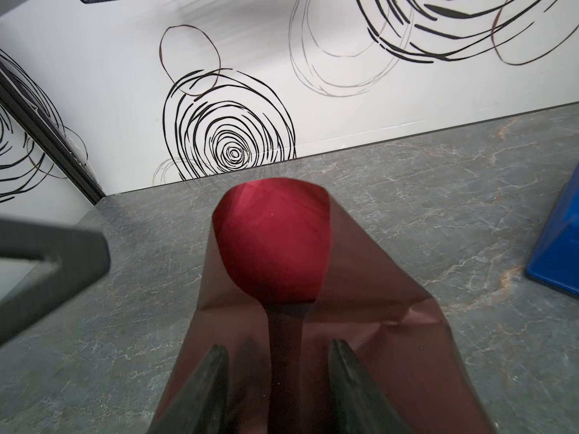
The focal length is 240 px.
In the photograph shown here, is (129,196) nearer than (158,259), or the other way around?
(158,259)

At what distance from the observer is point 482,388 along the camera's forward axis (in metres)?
0.192

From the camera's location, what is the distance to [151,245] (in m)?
0.425

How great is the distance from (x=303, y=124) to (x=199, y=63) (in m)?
0.233

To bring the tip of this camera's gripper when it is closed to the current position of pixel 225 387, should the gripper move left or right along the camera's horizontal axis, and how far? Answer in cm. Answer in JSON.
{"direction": "left", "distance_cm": 1.9}

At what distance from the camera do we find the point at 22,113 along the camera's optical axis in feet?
1.700

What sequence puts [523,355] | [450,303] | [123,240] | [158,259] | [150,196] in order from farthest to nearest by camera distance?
[150,196] → [123,240] → [158,259] → [450,303] → [523,355]

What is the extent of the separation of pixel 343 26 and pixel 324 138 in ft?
0.602

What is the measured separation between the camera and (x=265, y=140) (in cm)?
54.8

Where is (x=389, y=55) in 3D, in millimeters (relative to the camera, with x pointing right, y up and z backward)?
(174, 263, -432)

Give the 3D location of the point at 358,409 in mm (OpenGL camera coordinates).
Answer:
(18, -47, -65)

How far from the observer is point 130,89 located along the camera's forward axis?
0.511 meters

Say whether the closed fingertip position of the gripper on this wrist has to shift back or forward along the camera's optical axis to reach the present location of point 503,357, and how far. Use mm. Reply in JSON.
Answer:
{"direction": "forward", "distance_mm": 107}

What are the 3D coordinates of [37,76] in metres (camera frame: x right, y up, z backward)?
(-0.562, 0.293, -0.512)

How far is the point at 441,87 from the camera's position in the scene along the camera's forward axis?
1.480ft

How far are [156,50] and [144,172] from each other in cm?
29.0

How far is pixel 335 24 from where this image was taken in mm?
413

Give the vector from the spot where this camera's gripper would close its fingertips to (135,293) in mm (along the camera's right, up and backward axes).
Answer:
(-226, -55, -255)

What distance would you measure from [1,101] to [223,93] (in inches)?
19.24

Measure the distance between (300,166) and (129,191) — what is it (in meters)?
0.459

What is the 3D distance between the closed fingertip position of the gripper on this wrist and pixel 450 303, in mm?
215

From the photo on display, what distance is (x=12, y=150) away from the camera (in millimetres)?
509

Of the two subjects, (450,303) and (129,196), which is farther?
(129,196)

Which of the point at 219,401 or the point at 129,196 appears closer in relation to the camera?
the point at 219,401

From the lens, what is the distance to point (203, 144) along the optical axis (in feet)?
1.871

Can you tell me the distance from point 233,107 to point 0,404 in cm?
54.0

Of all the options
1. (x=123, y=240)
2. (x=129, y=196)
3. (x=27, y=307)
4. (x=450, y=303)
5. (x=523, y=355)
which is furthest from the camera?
(x=129, y=196)
